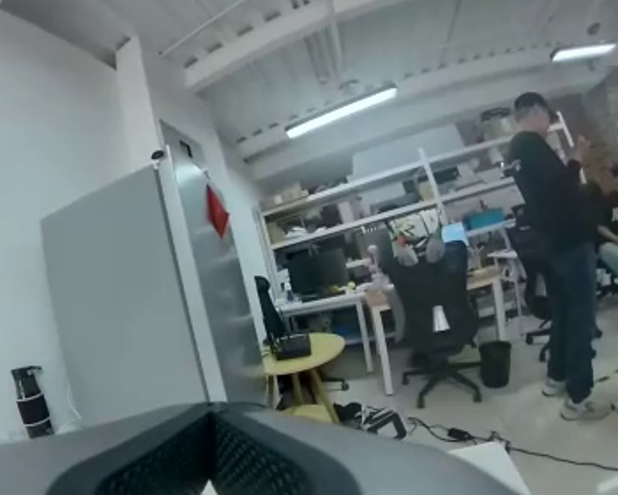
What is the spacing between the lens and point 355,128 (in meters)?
3.607

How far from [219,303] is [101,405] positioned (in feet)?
1.624

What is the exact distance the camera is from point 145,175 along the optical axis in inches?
23.87

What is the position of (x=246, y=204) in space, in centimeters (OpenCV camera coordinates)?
(-73.9, -53.7, 320.3)

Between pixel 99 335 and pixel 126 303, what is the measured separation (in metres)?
0.143

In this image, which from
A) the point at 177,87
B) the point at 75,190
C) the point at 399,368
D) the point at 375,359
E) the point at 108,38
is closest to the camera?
the point at 75,190

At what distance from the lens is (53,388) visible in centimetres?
53.9

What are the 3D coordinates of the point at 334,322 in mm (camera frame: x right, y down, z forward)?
(312, 843, 3083)

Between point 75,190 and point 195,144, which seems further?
point 195,144

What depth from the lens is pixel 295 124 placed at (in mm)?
2700

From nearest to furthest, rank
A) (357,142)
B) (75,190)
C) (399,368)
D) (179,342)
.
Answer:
(179,342), (75,190), (399,368), (357,142)

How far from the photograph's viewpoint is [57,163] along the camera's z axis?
2.580 feet

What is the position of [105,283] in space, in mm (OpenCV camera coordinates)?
(-545, 94, 577)

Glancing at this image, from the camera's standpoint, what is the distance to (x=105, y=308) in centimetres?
57.0

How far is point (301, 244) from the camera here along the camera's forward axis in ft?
11.728

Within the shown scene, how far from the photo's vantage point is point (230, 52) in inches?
71.87

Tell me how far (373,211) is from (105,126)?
303.1cm

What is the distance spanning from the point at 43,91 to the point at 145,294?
119.2cm

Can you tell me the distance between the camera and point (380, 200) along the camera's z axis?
11.535 feet

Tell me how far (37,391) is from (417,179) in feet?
12.461

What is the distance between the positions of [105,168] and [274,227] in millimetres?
2544

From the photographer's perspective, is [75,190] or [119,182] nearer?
[119,182]

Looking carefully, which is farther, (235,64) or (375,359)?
(375,359)
